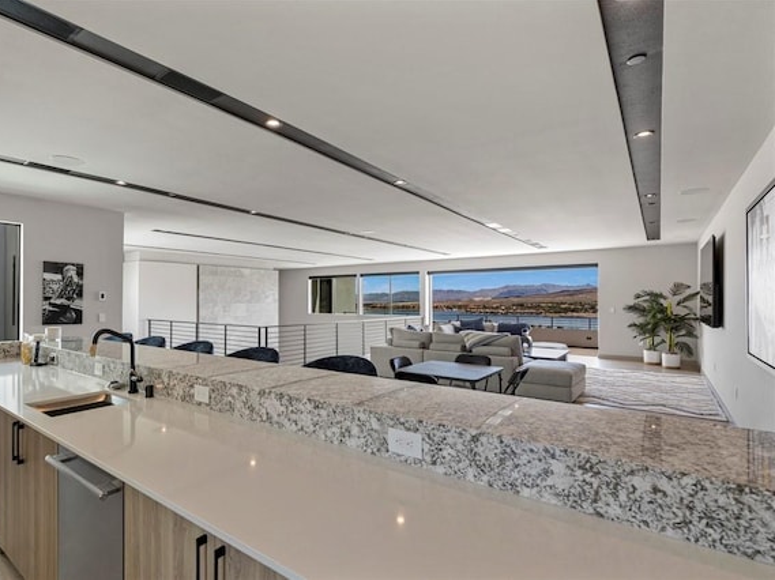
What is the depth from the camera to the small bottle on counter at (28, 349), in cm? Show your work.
Edges: (28, 333), (26, 364)
True size across the line of sight ≈ 25.5 cm
Apparent size = √((28 - 26)² + (364 - 333)²) = 31 px
Focal length ≈ 430 px
Depth = focal length × true size / apparent size = 430 × 25.5 / 31 = 353.7 cm
